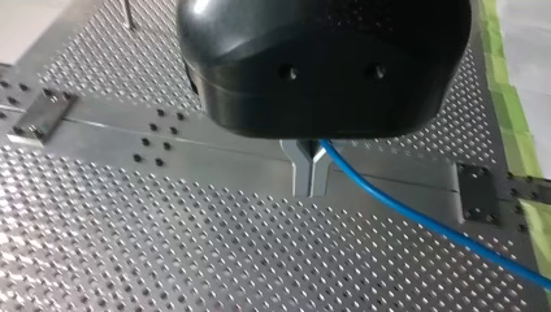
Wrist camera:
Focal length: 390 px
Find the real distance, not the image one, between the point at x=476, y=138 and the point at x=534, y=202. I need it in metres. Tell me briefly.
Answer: roughly 0.126 metres
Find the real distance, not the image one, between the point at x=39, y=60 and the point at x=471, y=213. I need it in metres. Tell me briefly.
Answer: roughly 0.694 metres
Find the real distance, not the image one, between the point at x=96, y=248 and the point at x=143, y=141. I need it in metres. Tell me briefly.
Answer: roughly 0.166 metres
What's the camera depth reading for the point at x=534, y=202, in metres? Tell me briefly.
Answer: 0.561 metres.
